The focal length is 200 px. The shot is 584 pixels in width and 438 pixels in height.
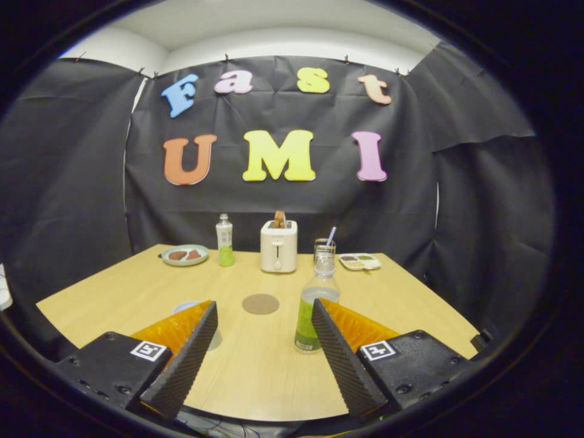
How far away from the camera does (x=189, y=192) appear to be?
88.0 cm

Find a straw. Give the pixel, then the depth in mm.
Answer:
(332, 233), 771 mm

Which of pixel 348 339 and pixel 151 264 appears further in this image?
pixel 151 264

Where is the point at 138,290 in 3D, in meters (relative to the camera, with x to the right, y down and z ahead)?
(-0.427, 0.235, 0.389)

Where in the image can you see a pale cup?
(215, 339)

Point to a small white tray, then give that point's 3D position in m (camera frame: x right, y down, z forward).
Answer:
(359, 261), at (0.255, 0.181, 0.689)

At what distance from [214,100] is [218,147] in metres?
0.376

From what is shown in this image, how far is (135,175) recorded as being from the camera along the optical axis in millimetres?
834

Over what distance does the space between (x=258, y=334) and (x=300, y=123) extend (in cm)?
99.0

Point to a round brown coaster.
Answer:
(261,303)

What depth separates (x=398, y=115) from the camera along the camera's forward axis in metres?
0.826

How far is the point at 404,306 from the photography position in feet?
1.232

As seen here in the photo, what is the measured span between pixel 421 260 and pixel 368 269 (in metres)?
0.531

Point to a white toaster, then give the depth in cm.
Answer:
[278,245], 62.6 cm

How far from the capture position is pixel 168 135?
866 millimetres

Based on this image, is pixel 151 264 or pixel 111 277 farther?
pixel 151 264

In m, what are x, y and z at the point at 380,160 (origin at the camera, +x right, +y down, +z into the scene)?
(0.447, -0.328, 0.863)

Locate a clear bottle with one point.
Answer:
[308,319]

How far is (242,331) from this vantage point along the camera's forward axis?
0.321 m

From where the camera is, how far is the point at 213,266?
2.156ft

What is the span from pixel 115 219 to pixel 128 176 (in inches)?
12.40

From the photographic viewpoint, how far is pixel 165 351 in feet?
0.174

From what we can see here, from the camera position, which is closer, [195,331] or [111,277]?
[195,331]
